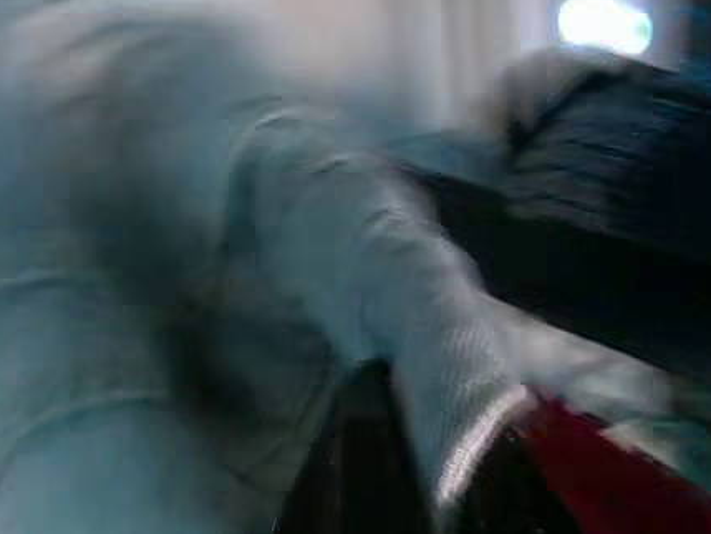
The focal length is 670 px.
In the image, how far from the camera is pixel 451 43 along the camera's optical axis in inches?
32.29

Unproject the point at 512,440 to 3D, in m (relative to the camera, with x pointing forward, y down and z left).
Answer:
(0.075, 0.020, -0.018)

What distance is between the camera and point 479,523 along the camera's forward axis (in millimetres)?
71

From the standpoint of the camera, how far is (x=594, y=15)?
85.4 centimetres

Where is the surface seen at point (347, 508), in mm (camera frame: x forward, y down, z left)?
(70, 26, 1)

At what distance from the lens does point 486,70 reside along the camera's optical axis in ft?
2.75

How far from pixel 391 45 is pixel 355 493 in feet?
2.58

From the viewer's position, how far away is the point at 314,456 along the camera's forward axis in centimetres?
7.5

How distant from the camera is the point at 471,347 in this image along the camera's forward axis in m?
0.08

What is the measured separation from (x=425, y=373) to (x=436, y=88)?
2.576ft

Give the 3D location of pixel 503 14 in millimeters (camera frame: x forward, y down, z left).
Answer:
(823, -303, -177)

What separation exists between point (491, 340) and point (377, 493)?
0.082ft

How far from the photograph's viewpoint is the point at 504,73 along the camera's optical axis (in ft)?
2.74

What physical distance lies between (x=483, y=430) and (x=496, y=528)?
1.1 cm

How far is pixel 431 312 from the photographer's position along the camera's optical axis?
0.09 m

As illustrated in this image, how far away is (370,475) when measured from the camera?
0.07 metres
